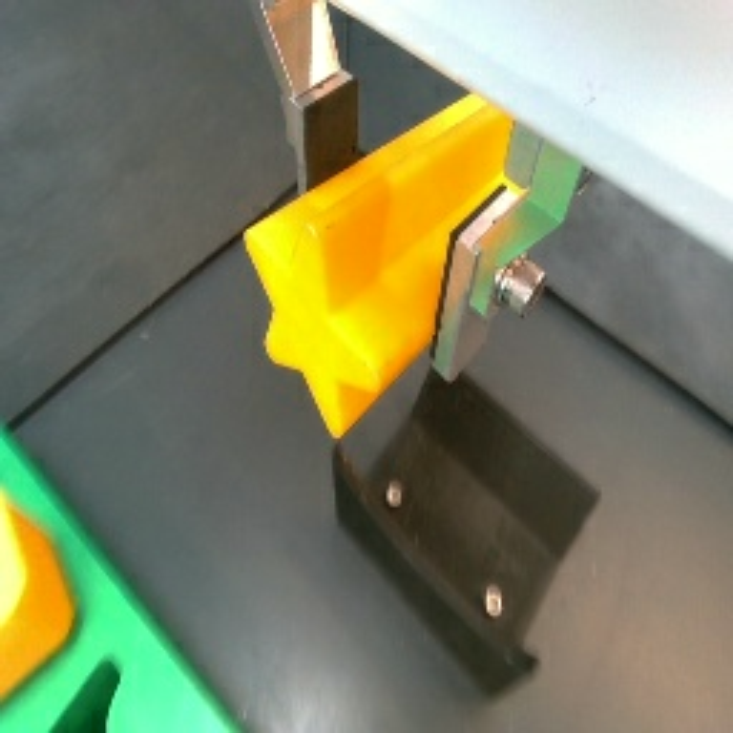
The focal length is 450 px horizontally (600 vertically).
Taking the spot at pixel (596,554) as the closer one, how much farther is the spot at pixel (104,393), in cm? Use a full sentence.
The depth of the spot at pixel (104,393) exceeds that of the spot at pixel (596,554) by 5.4 centimeters.
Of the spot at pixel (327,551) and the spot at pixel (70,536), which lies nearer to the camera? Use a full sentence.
Measured from the camera, the closer of the spot at pixel (327,551) and the spot at pixel (70,536) is the spot at pixel (70,536).
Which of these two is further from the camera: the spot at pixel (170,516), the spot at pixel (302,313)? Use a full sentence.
From the camera's viewpoint, the farther of the spot at pixel (170,516) and the spot at pixel (302,313) is the spot at pixel (170,516).
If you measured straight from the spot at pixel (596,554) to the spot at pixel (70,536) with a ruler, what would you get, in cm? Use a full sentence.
The segment joining the spot at pixel (596,554) and the spot at pixel (70,536) has a length of 31.2 centimeters.
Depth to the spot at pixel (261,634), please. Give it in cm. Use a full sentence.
The scene depth at the spot at pixel (261,634) is 26.5 centimeters.
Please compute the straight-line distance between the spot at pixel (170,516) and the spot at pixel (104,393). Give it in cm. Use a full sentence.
The estimated distance from the spot at pixel (104,393) to the spot at pixel (170,516) is 10.0 centimeters.
